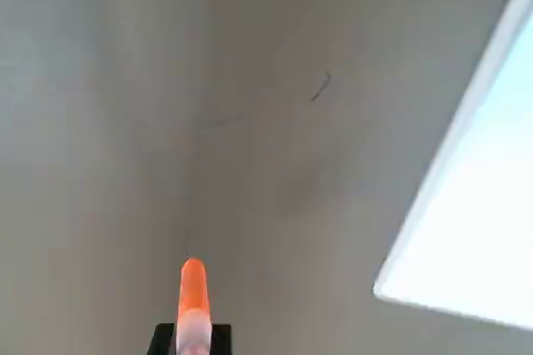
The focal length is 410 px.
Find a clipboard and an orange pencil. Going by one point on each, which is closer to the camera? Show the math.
Clipboard: pixel (483, 197), depth ≈ 28.9 cm
Orange pencil: pixel (192, 297), depth ≈ 17.6 cm
Compare the depths: 17.6 < 28.9
Closer to the camera: orange pencil
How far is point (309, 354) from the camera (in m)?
0.409
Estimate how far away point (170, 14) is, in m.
0.258
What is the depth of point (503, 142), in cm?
26.7
